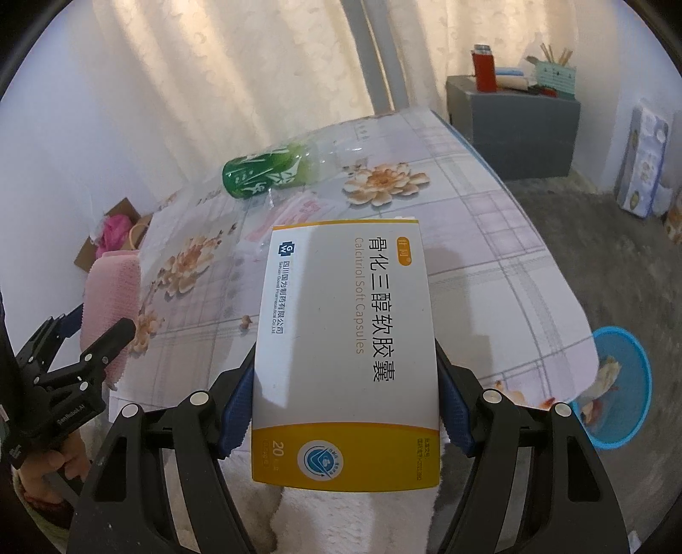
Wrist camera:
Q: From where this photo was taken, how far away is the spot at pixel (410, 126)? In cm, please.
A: about 41.7 cm
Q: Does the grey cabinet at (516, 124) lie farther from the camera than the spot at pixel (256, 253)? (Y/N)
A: Y
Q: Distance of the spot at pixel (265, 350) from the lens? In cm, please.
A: about 10.3 cm
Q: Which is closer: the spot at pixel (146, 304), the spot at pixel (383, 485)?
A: the spot at pixel (383, 485)
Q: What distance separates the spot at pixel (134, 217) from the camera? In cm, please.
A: about 118.7 cm
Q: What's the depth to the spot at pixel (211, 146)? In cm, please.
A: about 104.5 cm
